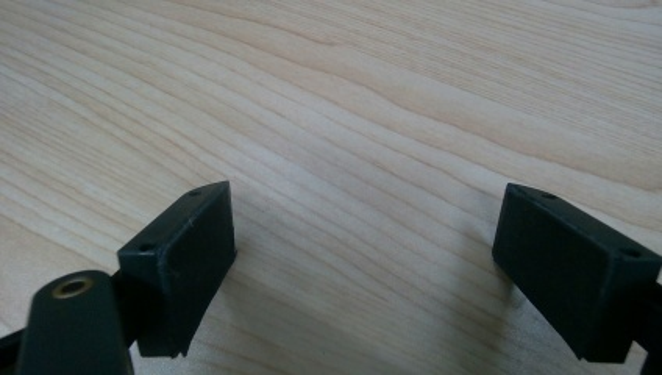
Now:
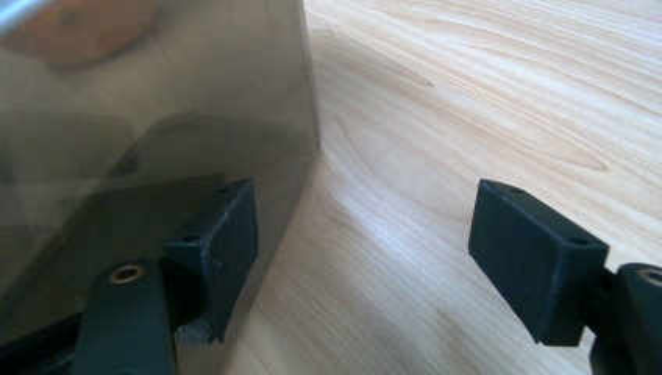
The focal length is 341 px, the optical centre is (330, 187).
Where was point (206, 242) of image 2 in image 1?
on the gripper
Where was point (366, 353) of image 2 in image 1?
out of view
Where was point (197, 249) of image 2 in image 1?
on the gripper
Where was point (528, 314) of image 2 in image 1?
on the gripper
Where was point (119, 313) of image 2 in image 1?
on the gripper
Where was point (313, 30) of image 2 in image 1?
out of view
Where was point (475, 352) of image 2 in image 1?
out of view
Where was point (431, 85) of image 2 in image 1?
out of view
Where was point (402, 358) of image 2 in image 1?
out of view
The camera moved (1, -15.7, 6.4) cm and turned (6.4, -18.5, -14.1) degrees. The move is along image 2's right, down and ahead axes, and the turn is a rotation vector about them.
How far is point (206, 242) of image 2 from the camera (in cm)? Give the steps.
Same point in image 1: it moves with the camera, so can't triangulate
Depth by eye ≈ 6.8 cm
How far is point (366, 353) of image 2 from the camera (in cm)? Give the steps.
Same point in image 1: out of view, so can't triangulate
Depth by eye ≈ 12.6 cm
